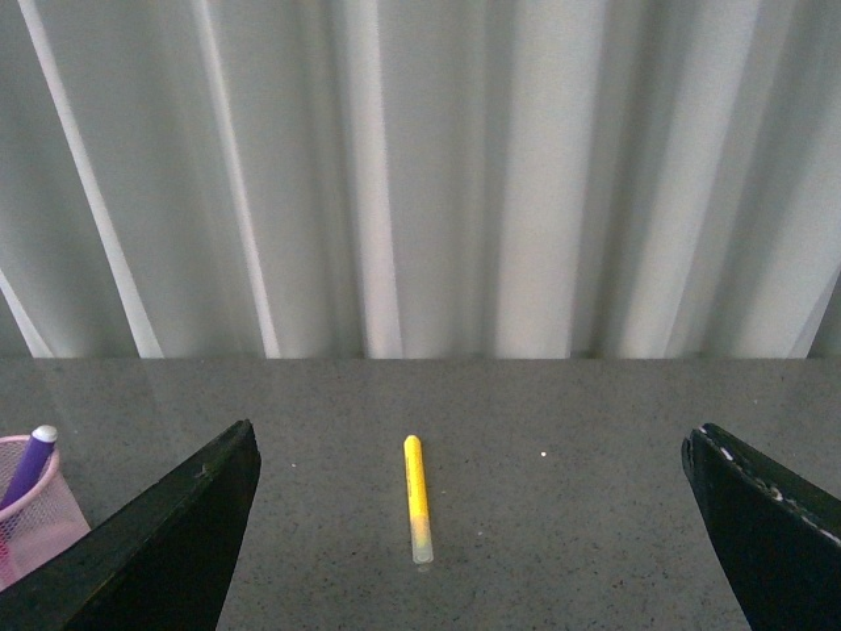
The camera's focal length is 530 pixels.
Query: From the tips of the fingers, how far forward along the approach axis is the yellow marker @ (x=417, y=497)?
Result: 9.2 in ahead.
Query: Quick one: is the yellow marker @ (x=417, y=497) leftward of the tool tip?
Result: Yes
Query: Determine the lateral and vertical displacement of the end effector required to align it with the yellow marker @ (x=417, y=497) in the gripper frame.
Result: Shift 0.5 in to the left and 11.1 in down.
